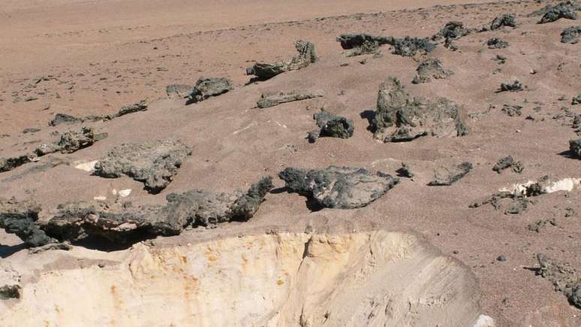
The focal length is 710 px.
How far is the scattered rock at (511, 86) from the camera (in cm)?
916.4
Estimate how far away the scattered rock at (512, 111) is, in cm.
849.2
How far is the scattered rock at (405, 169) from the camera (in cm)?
715.2
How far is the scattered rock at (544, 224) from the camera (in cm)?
589.1
